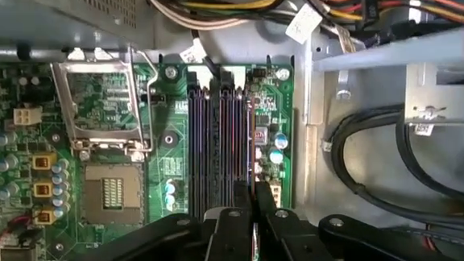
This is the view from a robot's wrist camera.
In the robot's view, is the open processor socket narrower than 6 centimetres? yep
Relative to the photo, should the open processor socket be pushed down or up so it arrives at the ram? up
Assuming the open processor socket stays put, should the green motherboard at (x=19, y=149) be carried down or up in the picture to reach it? down
